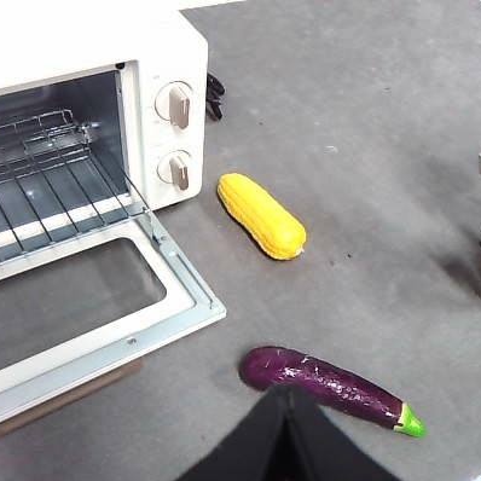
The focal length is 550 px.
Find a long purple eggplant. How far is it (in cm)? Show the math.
Pixel: (332, 386)
Edges: (241, 359), (411, 410)
Size in pixels = sqrt((411 - 241)^2 + (410 - 359)^2) = 177 px
Real size ≈ 15.7 cm
Distance from the camera = focal length * real size / size in pixels = 550 * 15.7 / 177 = 48.8 cm
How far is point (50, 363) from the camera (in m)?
0.436
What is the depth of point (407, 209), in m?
0.671
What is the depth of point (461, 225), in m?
0.669
